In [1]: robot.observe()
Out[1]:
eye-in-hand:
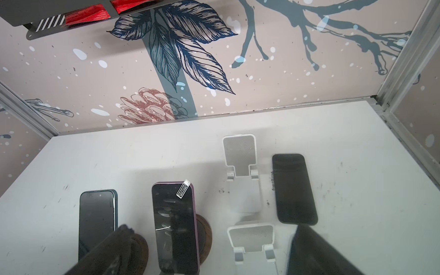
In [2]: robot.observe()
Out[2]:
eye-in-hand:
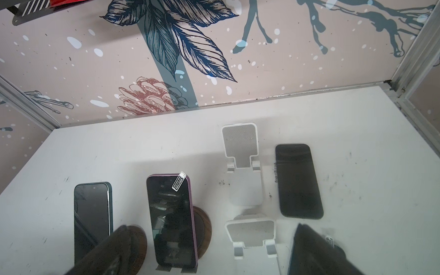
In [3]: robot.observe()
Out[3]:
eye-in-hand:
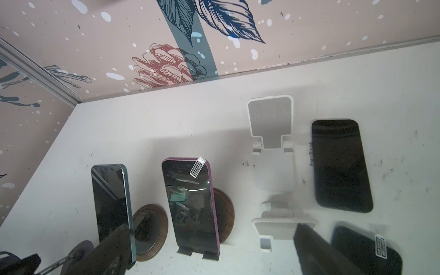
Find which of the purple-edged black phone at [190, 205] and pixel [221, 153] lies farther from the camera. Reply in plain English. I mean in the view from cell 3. Pixel [221, 153] is deeper.
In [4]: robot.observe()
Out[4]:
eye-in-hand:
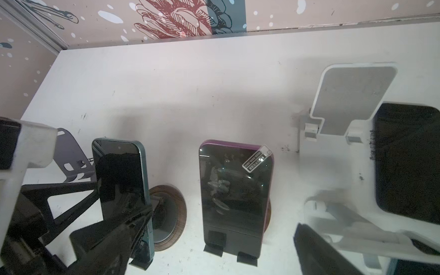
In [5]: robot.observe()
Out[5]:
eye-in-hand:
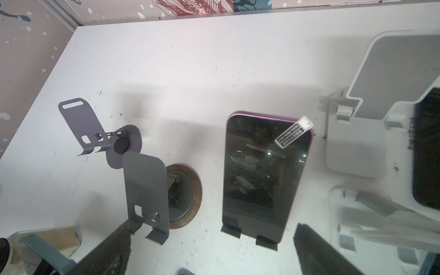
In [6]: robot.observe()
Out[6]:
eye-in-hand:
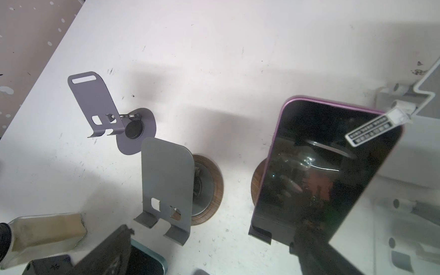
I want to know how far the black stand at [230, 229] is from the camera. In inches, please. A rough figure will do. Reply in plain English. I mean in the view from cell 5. The black stand at [230, 229] sits about 8 inches away.
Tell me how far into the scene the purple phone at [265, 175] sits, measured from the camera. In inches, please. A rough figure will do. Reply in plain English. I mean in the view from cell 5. 6 inches.
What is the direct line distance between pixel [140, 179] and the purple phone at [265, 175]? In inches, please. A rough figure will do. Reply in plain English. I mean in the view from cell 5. Roughly 6 inches in a straight line.
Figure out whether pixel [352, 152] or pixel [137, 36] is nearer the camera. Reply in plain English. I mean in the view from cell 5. Pixel [352, 152] is closer.
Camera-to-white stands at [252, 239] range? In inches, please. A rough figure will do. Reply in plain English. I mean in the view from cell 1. That's 10 inches.
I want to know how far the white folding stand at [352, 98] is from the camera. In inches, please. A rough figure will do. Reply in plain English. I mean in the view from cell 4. Depth: 8 inches.
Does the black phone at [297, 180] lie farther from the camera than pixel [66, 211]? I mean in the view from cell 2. nope
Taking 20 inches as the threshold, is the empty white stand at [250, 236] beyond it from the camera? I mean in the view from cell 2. nope
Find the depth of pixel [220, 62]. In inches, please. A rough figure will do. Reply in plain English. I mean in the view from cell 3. I'd estimate 19 inches.
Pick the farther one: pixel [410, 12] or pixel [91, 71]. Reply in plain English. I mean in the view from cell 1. It's pixel [91, 71].
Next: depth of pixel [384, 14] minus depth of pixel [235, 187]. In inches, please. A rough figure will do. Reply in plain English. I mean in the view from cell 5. 4 inches.
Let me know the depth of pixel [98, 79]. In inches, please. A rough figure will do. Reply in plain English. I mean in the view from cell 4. Depth: 17 inches.
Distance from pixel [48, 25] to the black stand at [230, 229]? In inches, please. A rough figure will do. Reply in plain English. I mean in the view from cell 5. It's about 30 inches.
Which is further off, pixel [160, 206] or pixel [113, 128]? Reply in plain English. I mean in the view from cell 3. Looks like pixel [113, 128].
